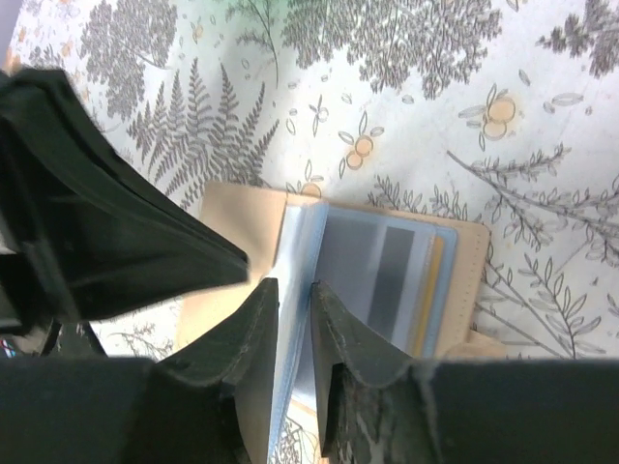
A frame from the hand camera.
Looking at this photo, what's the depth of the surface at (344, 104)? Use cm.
Approximately 21.1 centimetres.
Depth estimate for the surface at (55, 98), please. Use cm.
Its depth is about 15.4 centimetres.
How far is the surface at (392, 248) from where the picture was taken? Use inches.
About 7.4 inches.
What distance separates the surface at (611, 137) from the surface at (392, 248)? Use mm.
Straight line: 89 millimetres.
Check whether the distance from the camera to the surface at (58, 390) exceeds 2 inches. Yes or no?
no
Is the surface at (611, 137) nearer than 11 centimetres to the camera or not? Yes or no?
no
